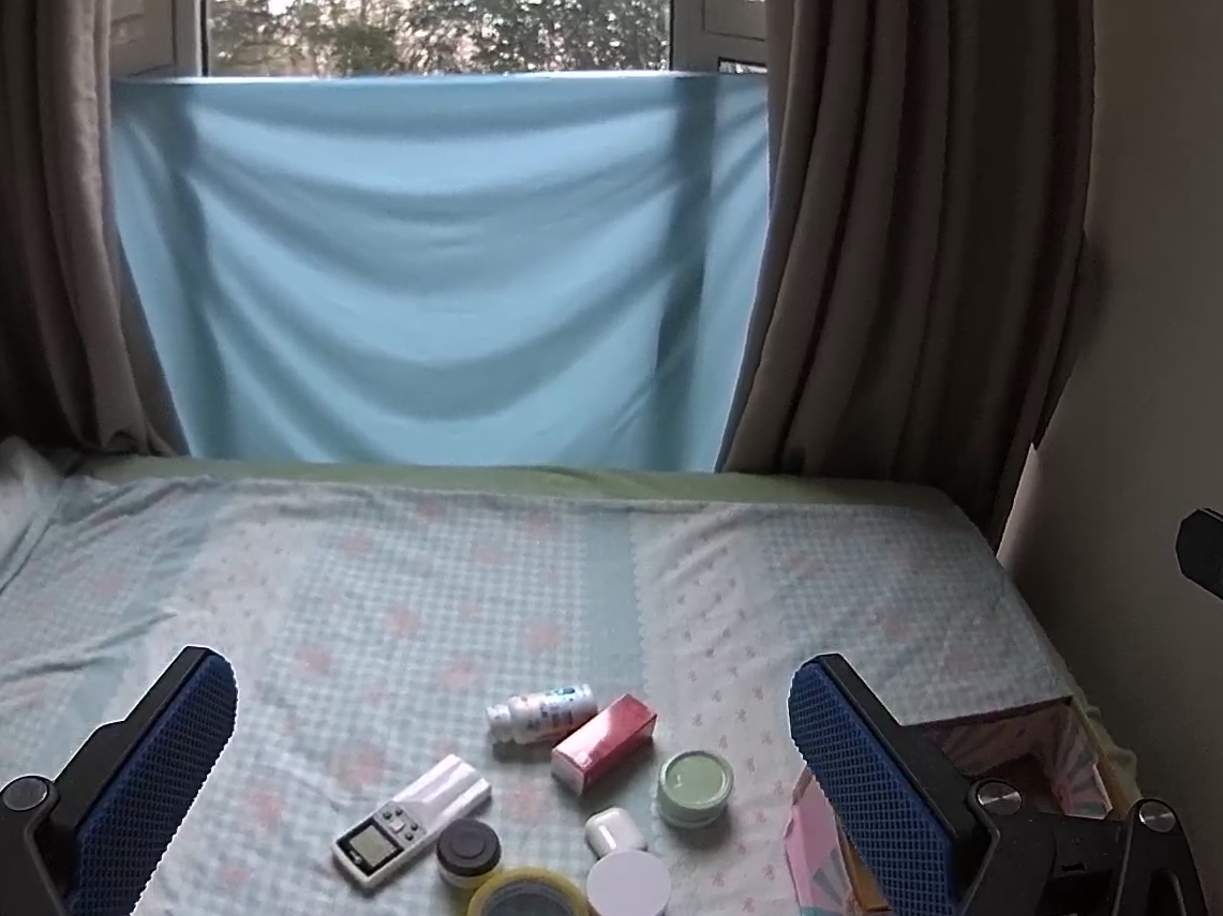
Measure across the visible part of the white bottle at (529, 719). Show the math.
Real size: about 10.8 cm
Edges: (488, 727), (597, 708)
Size in the image = sqrt((597 - 488)^2 + (727 - 708)^2) = 111 px
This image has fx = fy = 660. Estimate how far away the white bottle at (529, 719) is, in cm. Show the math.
Distance from the camera = focal length * real size / size in the image = 660 * 10.8 / 111 = 64.2 cm
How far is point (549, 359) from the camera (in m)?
1.201
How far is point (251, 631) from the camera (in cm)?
74.4
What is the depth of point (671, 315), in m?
1.147
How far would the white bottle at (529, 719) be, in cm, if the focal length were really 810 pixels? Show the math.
Distance from the camera = focal length * real size / size in the image = 810 * 10.8 / 111 = 78.8 cm
